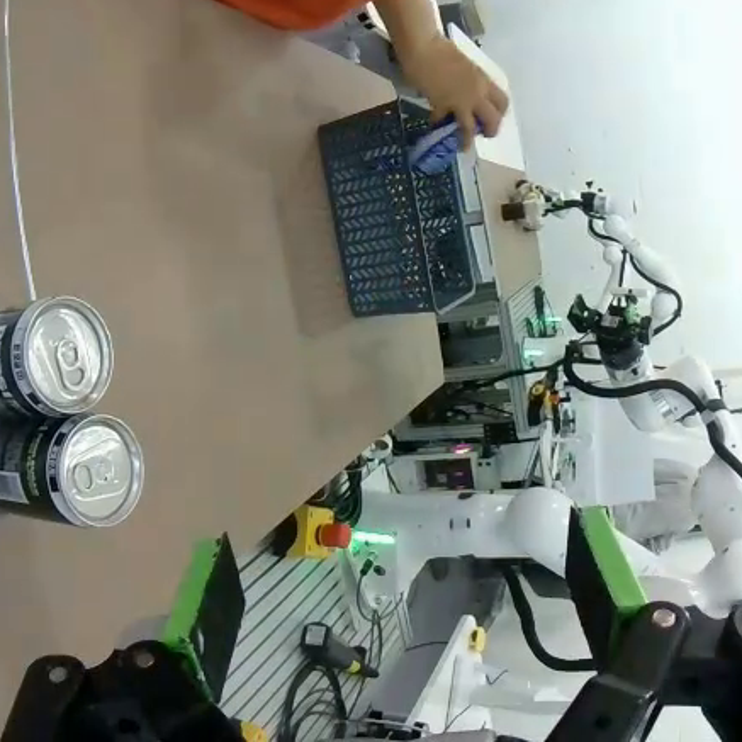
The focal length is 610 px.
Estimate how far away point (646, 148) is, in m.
3.662
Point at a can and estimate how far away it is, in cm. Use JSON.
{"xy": [72, 471], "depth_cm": 25.6}
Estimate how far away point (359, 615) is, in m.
1.041
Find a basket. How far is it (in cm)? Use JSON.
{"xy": [403, 245], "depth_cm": 81.8}
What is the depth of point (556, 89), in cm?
381.7
